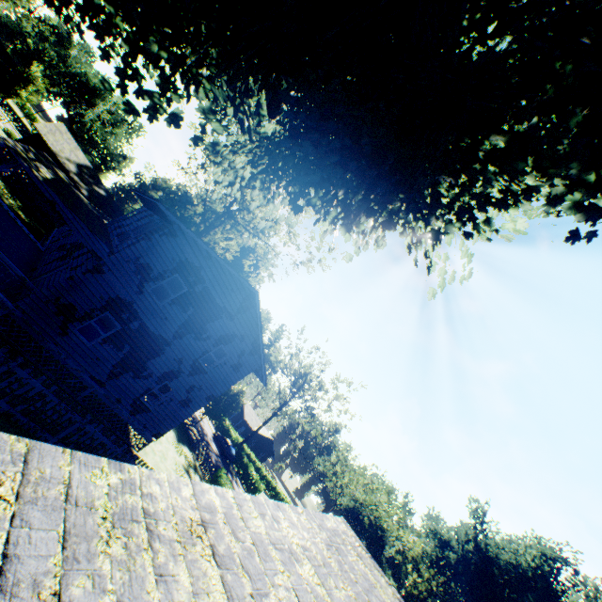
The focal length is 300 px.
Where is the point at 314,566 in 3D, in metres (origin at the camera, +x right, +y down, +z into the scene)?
(0.19, 3.62, 4.10)

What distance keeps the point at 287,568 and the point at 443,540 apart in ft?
243

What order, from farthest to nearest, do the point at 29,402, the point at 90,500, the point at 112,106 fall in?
1. the point at 112,106
2. the point at 29,402
3. the point at 90,500

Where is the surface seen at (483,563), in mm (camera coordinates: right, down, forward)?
(30296, 43535, 49844)

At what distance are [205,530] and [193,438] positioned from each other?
1187 inches

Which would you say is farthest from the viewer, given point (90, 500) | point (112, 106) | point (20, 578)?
point (112, 106)

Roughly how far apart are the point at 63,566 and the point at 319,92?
608cm

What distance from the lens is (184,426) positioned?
3120cm

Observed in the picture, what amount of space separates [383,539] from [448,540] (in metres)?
13.9

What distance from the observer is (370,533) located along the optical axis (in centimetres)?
6450

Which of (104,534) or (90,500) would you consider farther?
(90,500)

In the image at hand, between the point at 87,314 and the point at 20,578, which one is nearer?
the point at 20,578

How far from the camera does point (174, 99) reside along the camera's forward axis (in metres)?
13.0

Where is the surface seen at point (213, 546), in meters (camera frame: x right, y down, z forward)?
(-0.91, 2.54, 3.12)

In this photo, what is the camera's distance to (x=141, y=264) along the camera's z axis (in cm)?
1397

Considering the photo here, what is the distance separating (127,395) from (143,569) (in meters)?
15.7

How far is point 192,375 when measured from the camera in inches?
682

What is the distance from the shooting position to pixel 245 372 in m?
19.3

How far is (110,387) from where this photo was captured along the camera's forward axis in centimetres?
1507

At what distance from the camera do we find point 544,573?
49344 millimetres

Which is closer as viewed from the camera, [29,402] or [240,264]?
[29,402]

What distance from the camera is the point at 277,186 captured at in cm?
1015

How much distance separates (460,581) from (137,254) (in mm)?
70005
